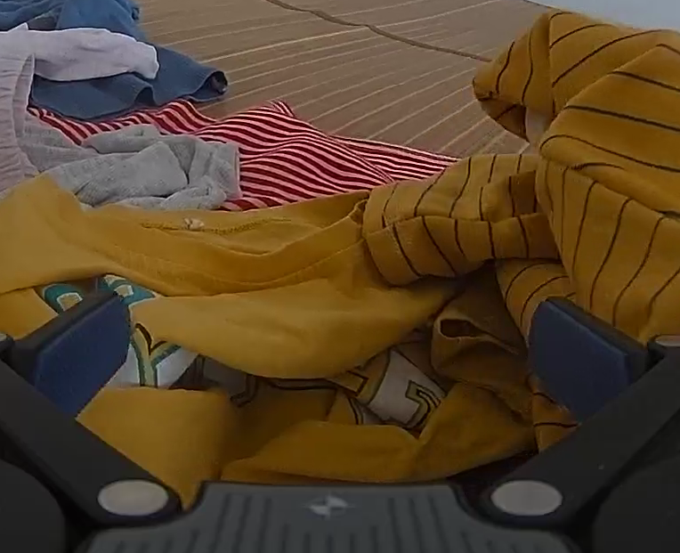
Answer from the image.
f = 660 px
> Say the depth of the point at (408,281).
29.6 cm.
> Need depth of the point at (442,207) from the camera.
Approximately 28.0 cm.
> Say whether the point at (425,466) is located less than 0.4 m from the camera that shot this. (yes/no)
Yes.
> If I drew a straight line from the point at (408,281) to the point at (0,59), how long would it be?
Best guess: 25.5 cm.
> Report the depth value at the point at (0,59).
Somewhere near 32.7 cm.
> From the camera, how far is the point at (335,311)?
Close to 25.7 cm.
